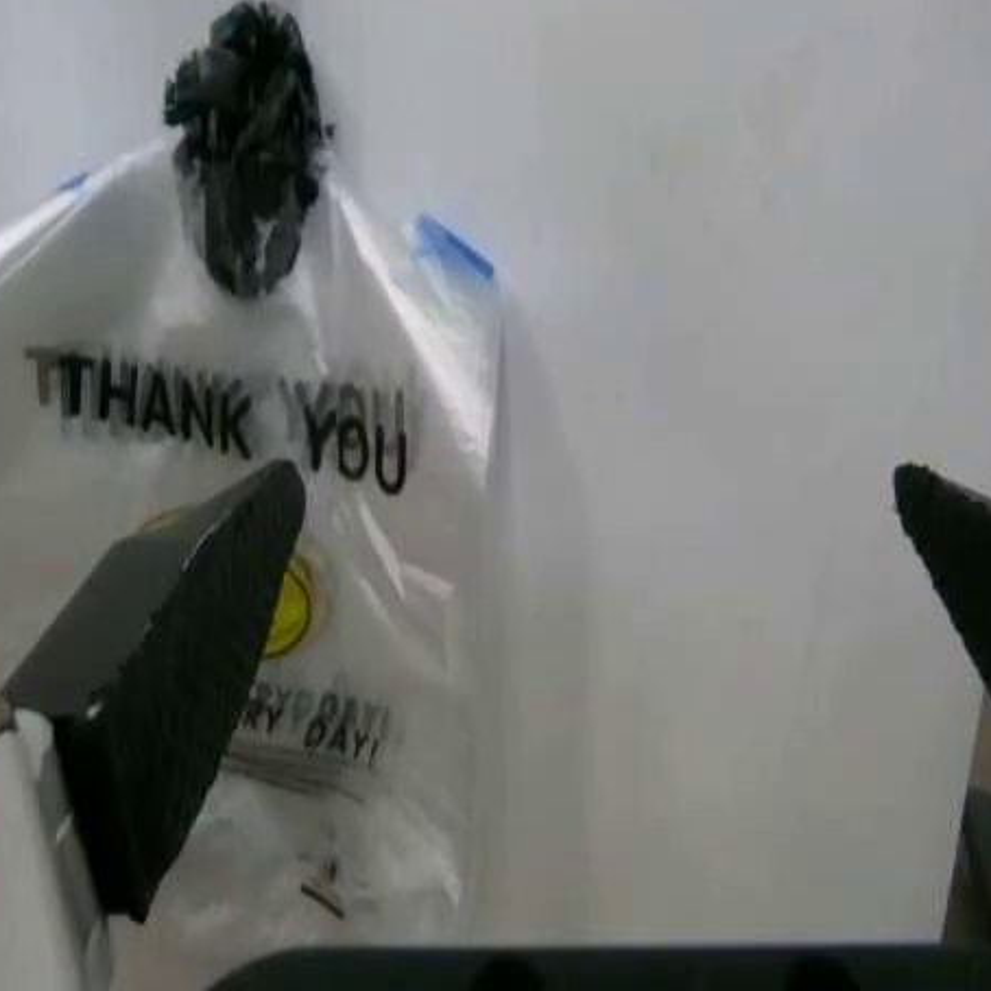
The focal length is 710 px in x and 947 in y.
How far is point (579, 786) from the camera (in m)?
0.497
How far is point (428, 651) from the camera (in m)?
0.414
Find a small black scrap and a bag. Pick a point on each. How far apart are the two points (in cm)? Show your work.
Small black scrap: at (245, 101), depth ≈ 40.8 cm
Bag: at (114, 389), depth ≈ 44.3 cm
Offset across the image ≈ 15.6 cm
Depth offset = 44.3 - 40.8 = 3.5 cm
Total distance = sqrt(offset across the image^2 + depth offset^2) = sqrt(15.6^2 + 3.5^2) = 16.0 cm
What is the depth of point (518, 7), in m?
0.433
